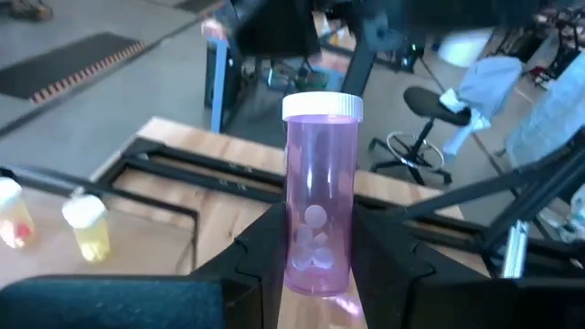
Cropping away the half of the image without the yellow bottle at (x=84, y=208), which half would be kept, right or left?
Left.

In a re-render with exponential distance fog, which would show stronger contrast, the yellow bottle at (x=84, y=208) or the pink bottle at (x=322, y=114)?
The pink bottle.

Pulled directly away from the camera, would the yellow bottle at (x=84, y=208) lead the way ahead of the pink bottle at (x=322, y=114)?
Yes.

Does the pink bottle at (x=322, y=114) sit sideways between the yellow bottle at (x=84, y=208) and the image's left edge?
No.

